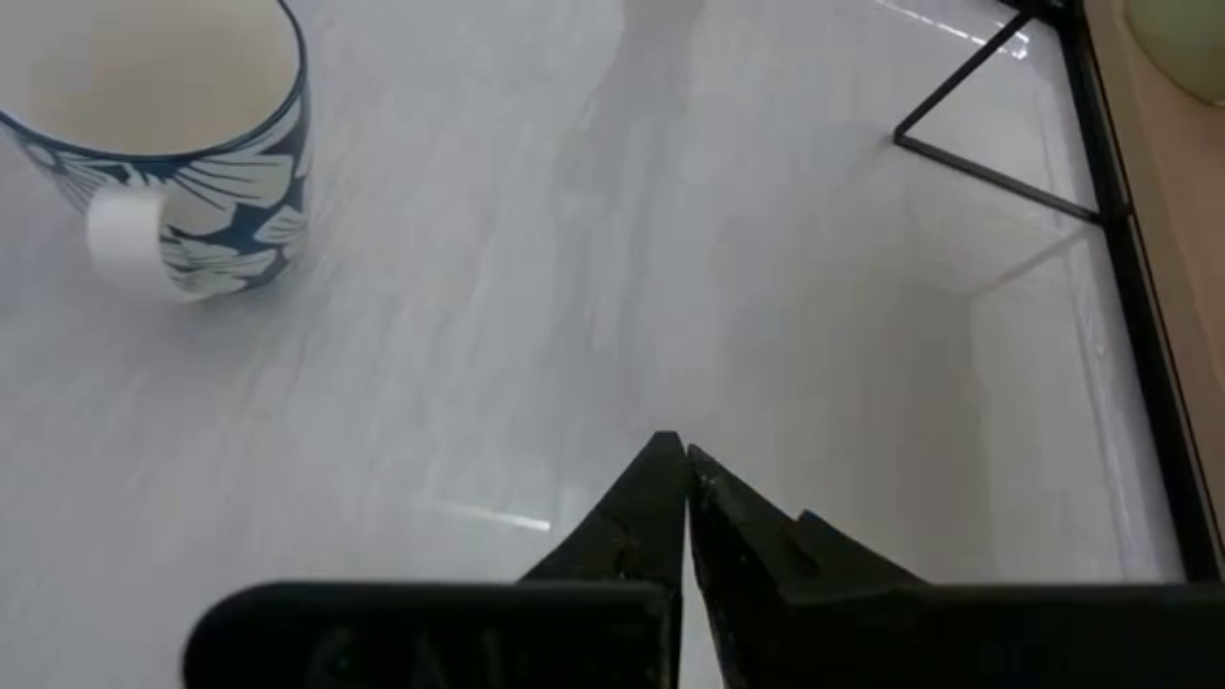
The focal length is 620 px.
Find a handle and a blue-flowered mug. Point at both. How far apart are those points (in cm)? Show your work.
Handle: at (125, 209), depth ≈ 16.7 cm
Blue-flowered mug: at (155, 98), depth ≈ 21.1 cm
Gap in the image plane ≈ 5.4 cm
Depth gap = 21.1 - 16.7 = 4.4 cm
Distance = √(gap in the image plane² + depth gap²) = √(5.4² + 4.4²) = 7.0 cm
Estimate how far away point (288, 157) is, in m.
0.202
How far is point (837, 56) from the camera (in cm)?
46.1
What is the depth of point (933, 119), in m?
0.468
